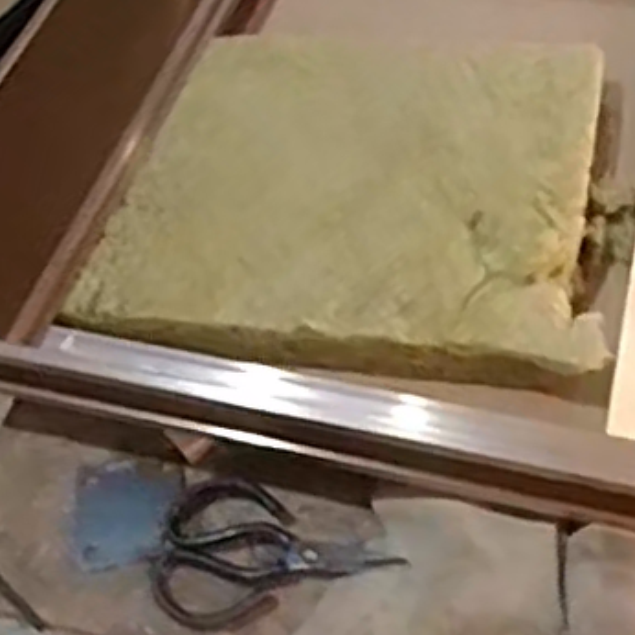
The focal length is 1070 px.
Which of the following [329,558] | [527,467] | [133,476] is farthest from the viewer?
[133,476]

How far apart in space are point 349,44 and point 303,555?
44.0 centimetres

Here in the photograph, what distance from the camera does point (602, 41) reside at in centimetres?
90.0

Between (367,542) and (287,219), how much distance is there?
0.787ft

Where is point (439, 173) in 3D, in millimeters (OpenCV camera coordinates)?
(94, -110, 809)

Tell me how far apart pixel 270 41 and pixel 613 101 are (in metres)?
0.306

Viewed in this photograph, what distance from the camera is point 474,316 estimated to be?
72.1 cm

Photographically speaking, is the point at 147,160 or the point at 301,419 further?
the point at 147,160

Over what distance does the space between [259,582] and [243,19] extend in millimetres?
557

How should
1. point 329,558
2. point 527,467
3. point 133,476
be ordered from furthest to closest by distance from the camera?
1. point 133,476
2. point 329,558
3. point 527,467

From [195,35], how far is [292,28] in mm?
89

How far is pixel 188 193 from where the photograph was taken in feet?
2.734

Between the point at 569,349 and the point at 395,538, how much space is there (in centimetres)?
19.1

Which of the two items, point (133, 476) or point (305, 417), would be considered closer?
point (305, 417)

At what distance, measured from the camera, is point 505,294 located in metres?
0.729

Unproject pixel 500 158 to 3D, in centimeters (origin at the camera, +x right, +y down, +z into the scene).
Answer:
(14.1, -12.2, 80.9)

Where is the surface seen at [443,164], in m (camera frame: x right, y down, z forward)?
(0.097, -0.118, 0.815)

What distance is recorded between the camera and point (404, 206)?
0.790 m

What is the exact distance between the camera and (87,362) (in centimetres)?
76.7

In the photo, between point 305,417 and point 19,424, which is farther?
point 19,424

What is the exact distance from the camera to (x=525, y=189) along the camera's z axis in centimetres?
77.9

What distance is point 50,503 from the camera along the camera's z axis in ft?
2.782

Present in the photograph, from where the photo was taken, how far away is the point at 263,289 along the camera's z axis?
76.8 cm
